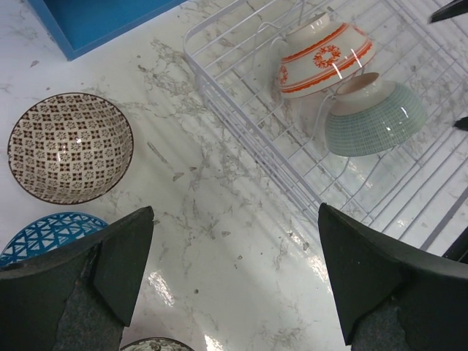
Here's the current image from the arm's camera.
Operator: If the camera swivels sideways, in which direction, left or right, is the blue bowl at pixel (54,230) lost before it is ever centred?
Robot: Right.
Operator: The brown patterned bowl at pixel (70,144) gets reached by a sideways scan starting at the image centre if the scan goes which way, right or left?
Robot: Left.
